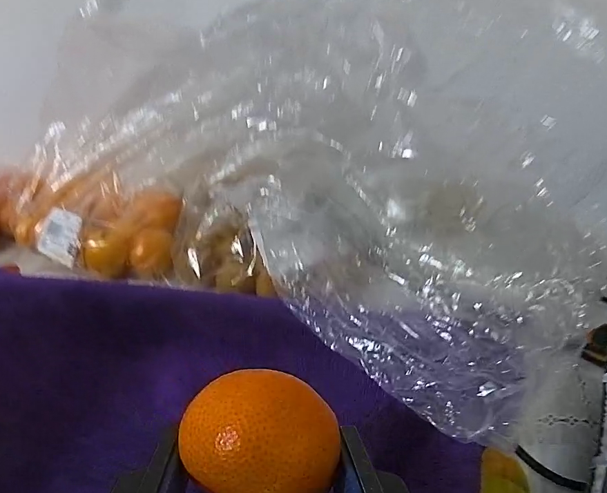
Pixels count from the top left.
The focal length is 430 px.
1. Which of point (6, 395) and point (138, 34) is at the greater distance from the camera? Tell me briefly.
Point (138, 34) is deeper.
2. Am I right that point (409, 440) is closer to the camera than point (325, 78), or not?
Yes.
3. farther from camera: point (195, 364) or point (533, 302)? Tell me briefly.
Point (195, 364) is further away.
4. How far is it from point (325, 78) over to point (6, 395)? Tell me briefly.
Close to 25 centimeters.
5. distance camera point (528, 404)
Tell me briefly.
Looks like 13 centimeters.
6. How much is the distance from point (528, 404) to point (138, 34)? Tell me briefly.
approx 34 centimeters
